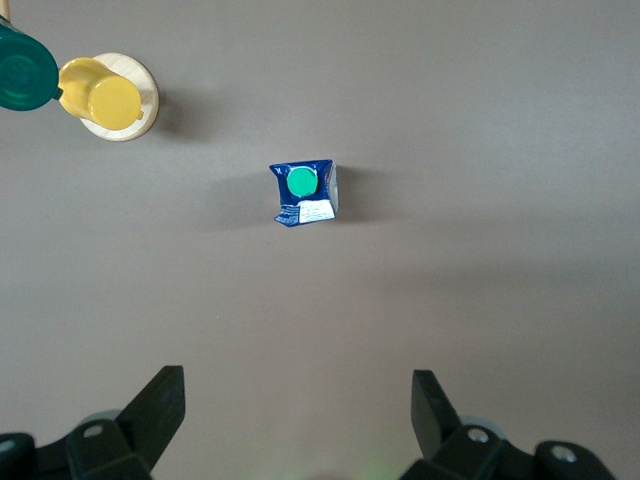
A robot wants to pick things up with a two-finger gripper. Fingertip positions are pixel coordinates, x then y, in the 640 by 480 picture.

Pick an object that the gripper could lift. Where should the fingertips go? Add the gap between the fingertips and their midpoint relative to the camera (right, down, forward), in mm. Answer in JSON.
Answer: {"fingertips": [[273, 195], [338, 189]], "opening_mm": 76, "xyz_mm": [-21, -60, 453]}

